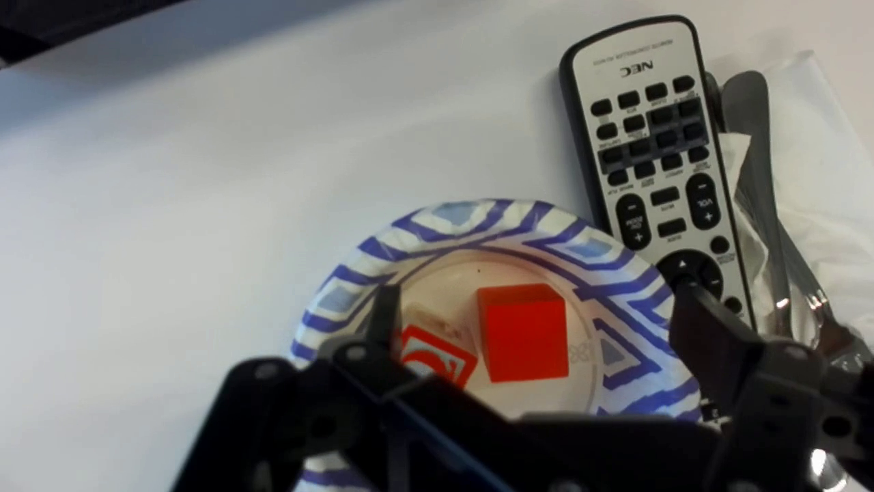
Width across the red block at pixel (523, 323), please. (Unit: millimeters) 32
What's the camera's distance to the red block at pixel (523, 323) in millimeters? 191
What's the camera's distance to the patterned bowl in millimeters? 184
